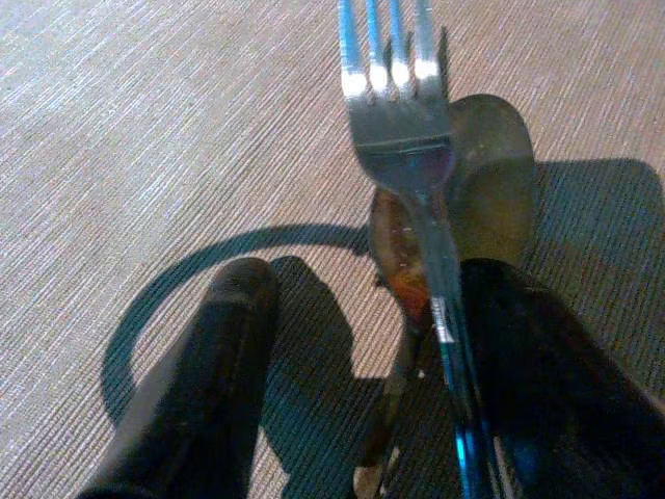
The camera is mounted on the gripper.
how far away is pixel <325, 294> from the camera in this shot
Approx. 4.2 in.
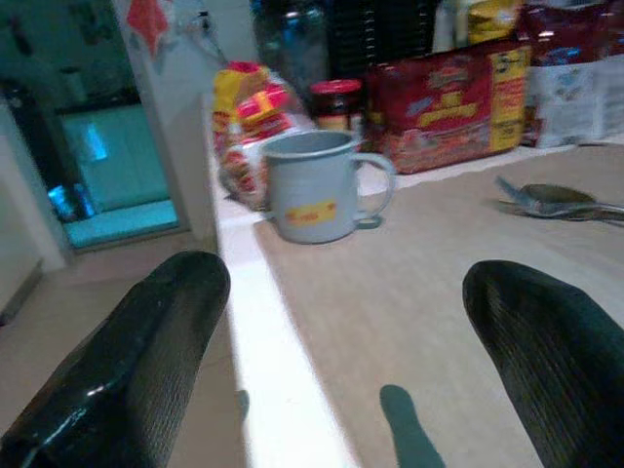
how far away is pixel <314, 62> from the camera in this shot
Approx. 19.9 in.
